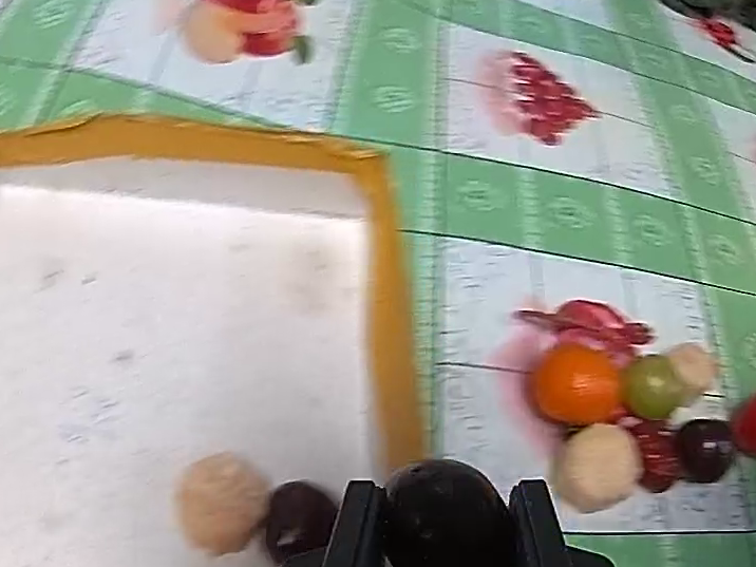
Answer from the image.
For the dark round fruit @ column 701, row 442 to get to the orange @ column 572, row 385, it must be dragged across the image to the left.
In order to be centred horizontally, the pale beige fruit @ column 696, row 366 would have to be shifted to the left.
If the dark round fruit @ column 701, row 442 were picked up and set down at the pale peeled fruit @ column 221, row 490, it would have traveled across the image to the left.
